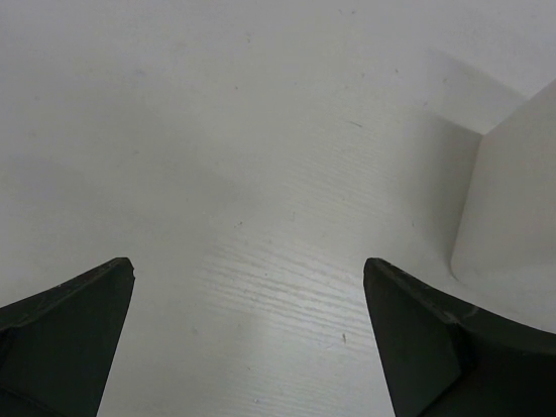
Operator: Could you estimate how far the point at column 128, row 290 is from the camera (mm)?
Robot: 142 mm.
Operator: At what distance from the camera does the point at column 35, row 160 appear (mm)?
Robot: 216 mm.
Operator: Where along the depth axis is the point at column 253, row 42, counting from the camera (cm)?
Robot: 28.2 cm.
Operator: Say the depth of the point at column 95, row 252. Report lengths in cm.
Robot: 21.0 cm.
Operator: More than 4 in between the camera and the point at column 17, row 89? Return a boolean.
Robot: True
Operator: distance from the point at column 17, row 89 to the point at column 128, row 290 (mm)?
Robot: 161 mm.
